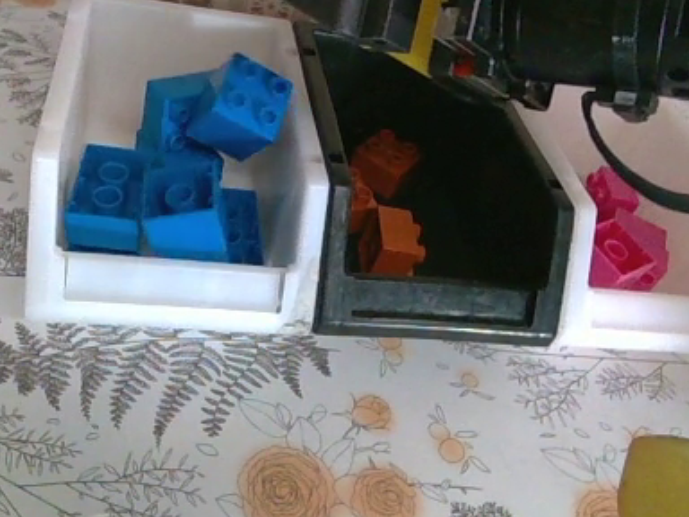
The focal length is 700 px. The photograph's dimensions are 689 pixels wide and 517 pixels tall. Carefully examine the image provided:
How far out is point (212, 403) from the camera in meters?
0.30

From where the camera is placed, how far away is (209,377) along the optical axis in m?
0.31

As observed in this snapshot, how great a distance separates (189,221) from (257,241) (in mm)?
55

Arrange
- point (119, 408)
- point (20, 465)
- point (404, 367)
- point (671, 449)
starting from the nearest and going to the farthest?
point (671, 449) → point (20, 465) → point (119, 408) → point (404, 367)

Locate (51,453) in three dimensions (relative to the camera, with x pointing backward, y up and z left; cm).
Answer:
(-26.4, -7.6, 11.4)

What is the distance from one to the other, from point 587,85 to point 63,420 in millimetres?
229

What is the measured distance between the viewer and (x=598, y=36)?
0.21 meters

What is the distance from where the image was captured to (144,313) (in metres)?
0.28

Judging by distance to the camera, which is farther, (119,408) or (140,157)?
(140,157)

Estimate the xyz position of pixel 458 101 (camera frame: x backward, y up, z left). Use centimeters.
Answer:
(-42.4, 9.4, -6.7)

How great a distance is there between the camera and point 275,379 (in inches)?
12.55

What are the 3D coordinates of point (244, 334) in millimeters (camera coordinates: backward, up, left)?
(-330, -36, 48)

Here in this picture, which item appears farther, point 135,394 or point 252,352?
point 252,352

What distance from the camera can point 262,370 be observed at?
1.049ft

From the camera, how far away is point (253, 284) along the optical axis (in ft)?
0.98

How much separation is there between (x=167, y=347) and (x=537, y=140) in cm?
21.5

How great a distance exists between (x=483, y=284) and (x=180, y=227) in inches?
5.62

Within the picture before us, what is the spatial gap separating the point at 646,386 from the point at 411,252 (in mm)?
146

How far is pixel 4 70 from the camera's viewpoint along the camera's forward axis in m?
0.41

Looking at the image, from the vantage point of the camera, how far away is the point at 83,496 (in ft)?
0.84

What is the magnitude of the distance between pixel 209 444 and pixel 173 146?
0.465ft

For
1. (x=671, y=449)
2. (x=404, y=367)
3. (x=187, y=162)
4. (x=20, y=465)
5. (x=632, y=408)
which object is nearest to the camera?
(x=671, y=449)

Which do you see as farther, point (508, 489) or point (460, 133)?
point (460, 133)
